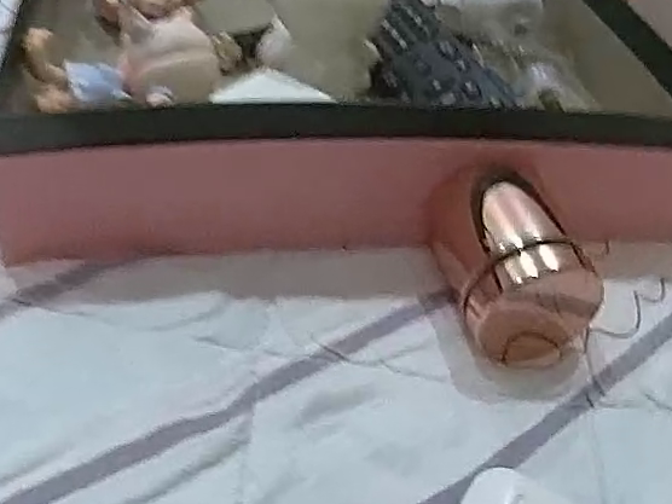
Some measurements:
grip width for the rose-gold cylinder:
4.1 centimetres.
